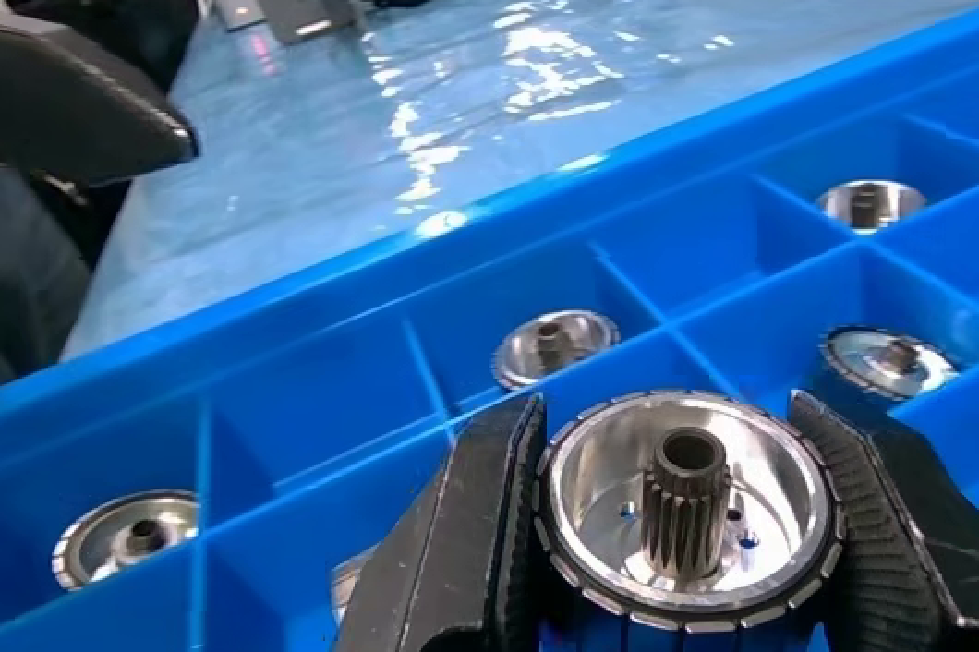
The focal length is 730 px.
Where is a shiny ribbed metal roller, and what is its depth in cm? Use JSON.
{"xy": [684, 531], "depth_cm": 7.4}
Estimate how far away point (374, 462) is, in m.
0.154
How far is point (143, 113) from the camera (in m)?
0.121
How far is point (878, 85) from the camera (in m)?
0.219
